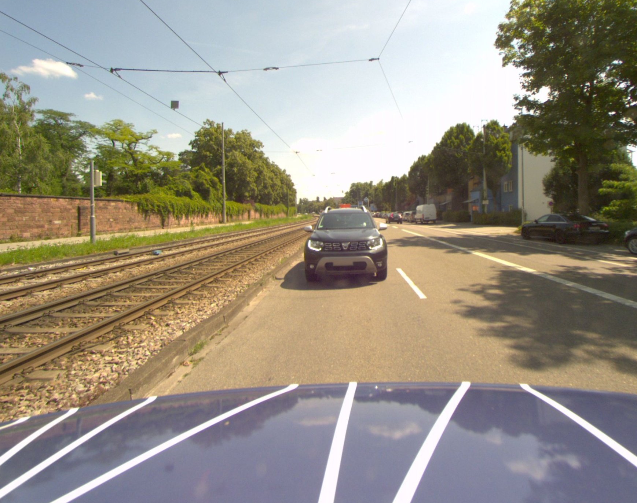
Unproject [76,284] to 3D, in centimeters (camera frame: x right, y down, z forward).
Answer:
(-539, 68, 835)

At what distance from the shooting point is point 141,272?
33.6 ft

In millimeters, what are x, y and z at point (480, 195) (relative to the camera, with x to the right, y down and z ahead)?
(19441, -6716, 37361)

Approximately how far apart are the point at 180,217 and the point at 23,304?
23455mm

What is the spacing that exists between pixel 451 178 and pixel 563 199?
20.0 m

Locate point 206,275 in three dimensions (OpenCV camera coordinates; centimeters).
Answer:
(-296, 59, 960)

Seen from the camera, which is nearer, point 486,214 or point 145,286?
point 145,286

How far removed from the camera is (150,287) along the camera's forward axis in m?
8.19

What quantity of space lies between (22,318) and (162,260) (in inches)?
223

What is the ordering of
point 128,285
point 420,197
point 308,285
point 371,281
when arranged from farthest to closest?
point 420,197, point 128,285, point 371,281, point 308,285

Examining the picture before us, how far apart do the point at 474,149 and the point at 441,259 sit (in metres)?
29.3

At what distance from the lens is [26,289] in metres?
8.45

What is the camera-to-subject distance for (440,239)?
1785 cm

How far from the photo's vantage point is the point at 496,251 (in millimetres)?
12228

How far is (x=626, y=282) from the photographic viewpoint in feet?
22.1

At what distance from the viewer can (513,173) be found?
33.6 meters

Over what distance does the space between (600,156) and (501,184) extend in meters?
16.5

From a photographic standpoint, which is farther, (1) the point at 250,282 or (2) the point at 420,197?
(2) the point at 420,197

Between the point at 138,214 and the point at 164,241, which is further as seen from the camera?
the point at 138,214

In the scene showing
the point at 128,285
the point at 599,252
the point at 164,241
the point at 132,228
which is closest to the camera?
the point at 128,285

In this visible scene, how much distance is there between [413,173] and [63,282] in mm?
62591

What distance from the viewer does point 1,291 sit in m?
8.37

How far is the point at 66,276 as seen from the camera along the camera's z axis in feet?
32.3
